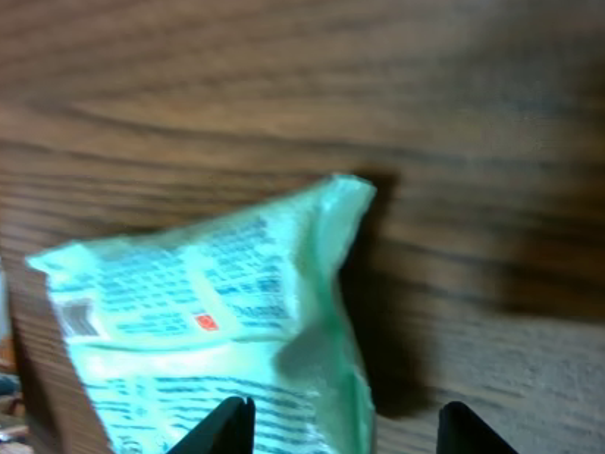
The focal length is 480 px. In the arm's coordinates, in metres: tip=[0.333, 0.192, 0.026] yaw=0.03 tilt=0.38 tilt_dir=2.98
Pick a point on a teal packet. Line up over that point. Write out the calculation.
Teal packet: pixel (198, 310)
Where the gripper would land: (398, 340)
Offset right in the image ≈ -0.047 m
Offset up in the image ≈ 0.009 m
Image right, in the arm's axes = (cos(yaw), sin(yaw)) = (cos(0.03), sin(0.03)) = (1.000, 0.030)
Image up, in the arm's axes = (-sin(yaw), cos(yaw)) = (-0.030, 1.000)
Move = offset right · image right + offset up · image up = -0.047 · (1.000, 0.030) + 0.009 · (-0.030, 1.000) = (-0.047, 0.008) m
New position = tip + move = (0.333, 0.192) + (-0.047, 0.008) = (0.286, 0.200) m
Distance to move = √((-0.047)² + 0.008²) = 0.048 m
Lined up to begin with (within 0.02 m)? 0.048 ≥ 0.02, so no
